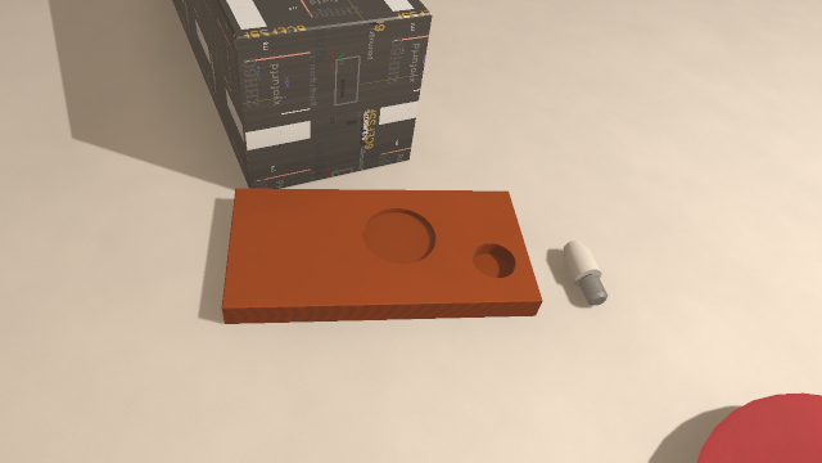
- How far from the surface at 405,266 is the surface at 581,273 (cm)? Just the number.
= 9
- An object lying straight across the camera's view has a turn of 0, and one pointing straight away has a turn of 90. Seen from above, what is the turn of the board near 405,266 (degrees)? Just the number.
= 6
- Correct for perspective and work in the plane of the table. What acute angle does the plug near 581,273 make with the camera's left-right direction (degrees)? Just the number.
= 78
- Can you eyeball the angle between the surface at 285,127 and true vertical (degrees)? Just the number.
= 0
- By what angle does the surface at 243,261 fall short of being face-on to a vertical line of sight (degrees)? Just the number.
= 0
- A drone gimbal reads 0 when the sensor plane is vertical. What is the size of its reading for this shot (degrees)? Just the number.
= 47
